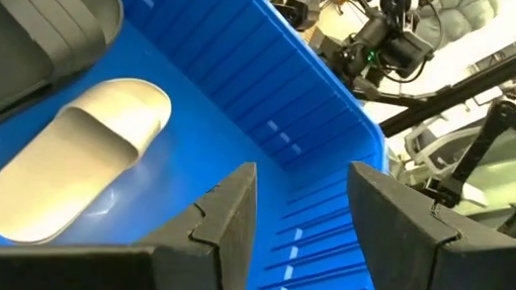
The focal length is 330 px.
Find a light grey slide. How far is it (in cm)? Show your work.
Position in the image: (92, 142)
Endpoints: (44, 129), (103, 188)
Span in the image = √((103 − 44)² + (188 − 129)²) = 83 px
Physical span ≈ 8.8 cm
Depth = focal length × physical span / span in the image = 330 × 8.8 / 83 = 35.0 cm
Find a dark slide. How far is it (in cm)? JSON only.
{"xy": [38, 27], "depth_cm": 29.7}
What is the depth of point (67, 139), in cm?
35.4
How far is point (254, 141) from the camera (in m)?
0.621
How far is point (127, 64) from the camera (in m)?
0.500
